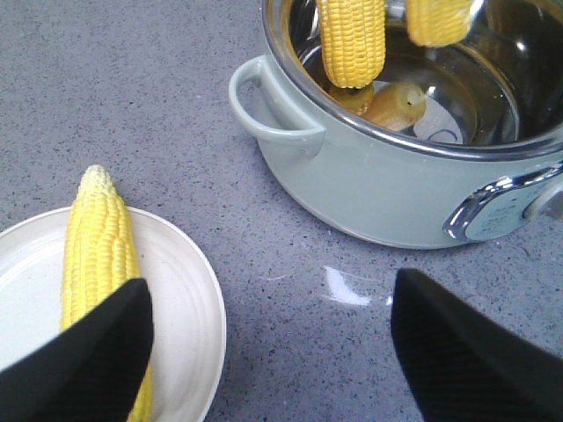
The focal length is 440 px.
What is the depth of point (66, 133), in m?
0.396
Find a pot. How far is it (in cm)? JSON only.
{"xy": [460, 179], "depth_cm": 24.7}
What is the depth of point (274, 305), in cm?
32.3
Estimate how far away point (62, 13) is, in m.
0.482
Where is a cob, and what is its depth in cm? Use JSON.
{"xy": [353, 24], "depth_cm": 32.2}
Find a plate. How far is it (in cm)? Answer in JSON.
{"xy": [188, 307], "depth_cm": 30.7}
